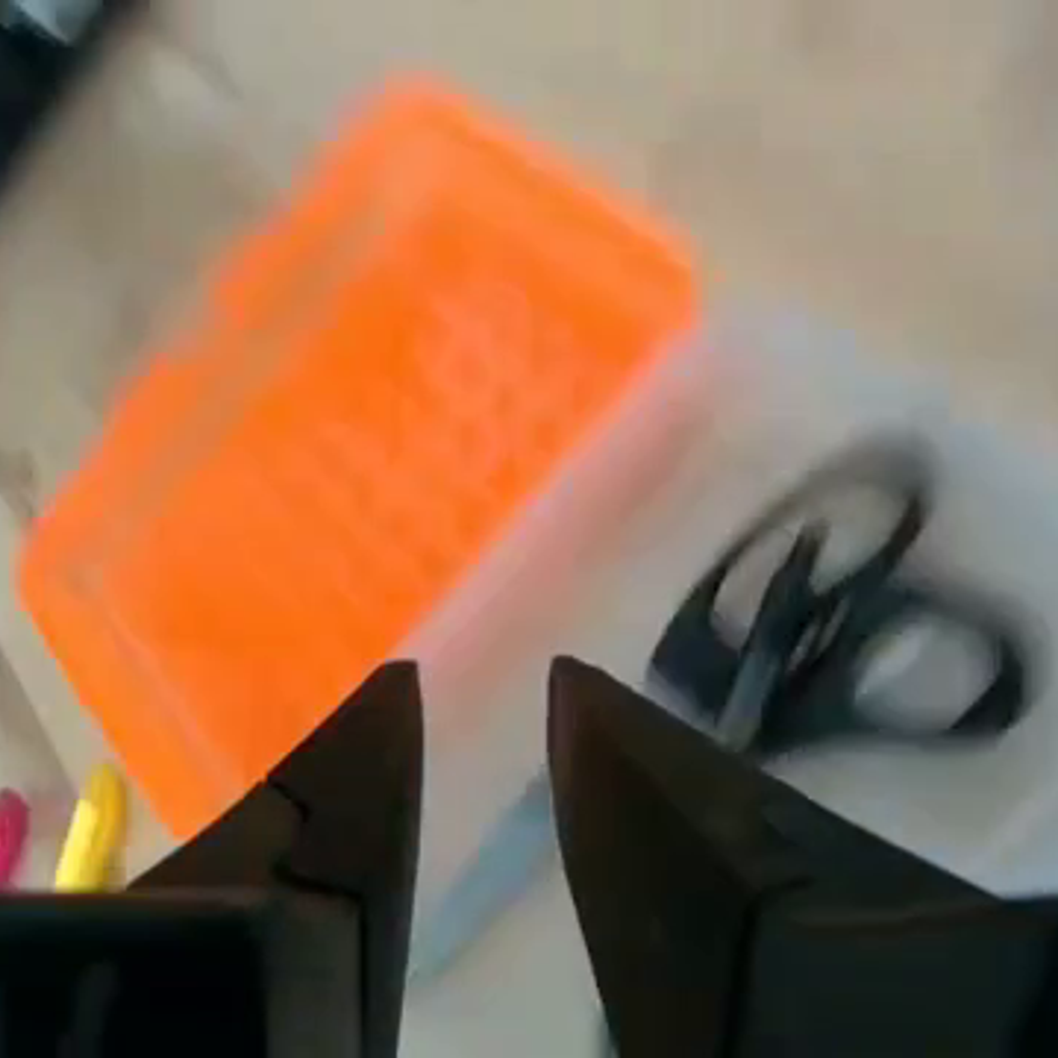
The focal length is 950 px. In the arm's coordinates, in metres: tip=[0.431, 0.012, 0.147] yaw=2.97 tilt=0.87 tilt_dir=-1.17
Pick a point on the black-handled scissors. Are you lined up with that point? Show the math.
Black-handled scissors: pixel (774, 677)
Spot straight below the gripper: (771, 783)
Offset right in the image ~ 0.006 m
Offset up in the image ~ 0.023 m
Image right, in the arm's axes = (cos(yaw), sin(yaw)) = (cos(2.97), sin(2.97)) = (-0.985, 0.171)
Image up, in the arm's axes = (-sin(yaw), cos(yaw)) = (-0.171, -0.985)
Move = offset right * image right + offset up * image up = 0.006 * (-0.985, 0.171) + 0.023 * (-0.171, -0.985) = (-0.010, -0.022) m
Target = tip + move = (0.431, 0.012) + (-0.010, -0.022) = (0.421, -0.010) m
Distance to move = sqrt((-0.010)**2 + (-0.022)**2) = 0.024 m
Lined up (within 0.02 m)? 0.024 >= 0.02, so no
